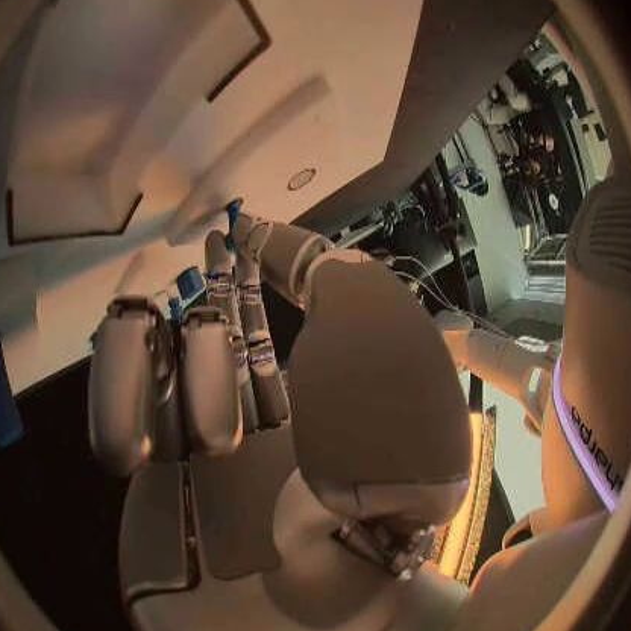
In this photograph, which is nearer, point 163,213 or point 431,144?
point 163,213

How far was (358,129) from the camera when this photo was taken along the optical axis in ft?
0.389

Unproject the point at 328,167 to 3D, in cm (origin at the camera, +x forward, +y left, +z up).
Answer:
(15.1, -1.2, 9.7)

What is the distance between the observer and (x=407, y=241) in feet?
4.422

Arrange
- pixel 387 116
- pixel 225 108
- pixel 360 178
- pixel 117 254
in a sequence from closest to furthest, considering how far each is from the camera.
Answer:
1. pixel 225 108
2. pixel 117 254
3. pixel 387 116
4. pixel 360 178

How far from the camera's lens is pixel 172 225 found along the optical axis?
0.095 m

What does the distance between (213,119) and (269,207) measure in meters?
0.099

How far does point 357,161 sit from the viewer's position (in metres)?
0.171

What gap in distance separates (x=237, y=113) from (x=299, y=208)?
15.2cm

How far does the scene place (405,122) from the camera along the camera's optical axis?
138 millimetres

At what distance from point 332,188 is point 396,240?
1349 millimetres

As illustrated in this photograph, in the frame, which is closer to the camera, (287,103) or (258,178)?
(287,103)

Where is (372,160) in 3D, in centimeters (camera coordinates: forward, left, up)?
(18.7, -6.3, 13.0)

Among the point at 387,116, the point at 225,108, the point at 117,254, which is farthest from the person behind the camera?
the point at 387,116

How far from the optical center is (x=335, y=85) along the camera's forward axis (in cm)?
7.1

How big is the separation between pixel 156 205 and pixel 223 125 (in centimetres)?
4.8

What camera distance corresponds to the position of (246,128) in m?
0.067

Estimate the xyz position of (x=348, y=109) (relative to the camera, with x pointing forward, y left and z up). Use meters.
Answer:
(0.093, -0.021, 0.093)

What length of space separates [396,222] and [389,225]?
5.8 cm

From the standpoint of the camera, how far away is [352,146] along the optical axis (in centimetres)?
13.8

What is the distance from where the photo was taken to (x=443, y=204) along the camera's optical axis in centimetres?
50.4

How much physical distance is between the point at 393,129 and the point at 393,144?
39 millimetres
